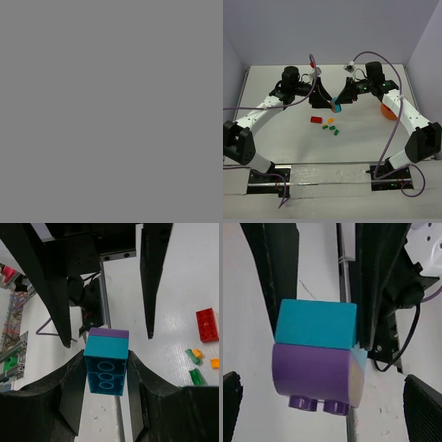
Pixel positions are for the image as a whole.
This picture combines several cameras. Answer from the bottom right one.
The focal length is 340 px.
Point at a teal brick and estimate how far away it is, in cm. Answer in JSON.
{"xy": [315, 323], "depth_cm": 13.4}
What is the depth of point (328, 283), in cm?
59.0
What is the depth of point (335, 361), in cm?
13.1
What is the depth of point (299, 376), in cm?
13.5
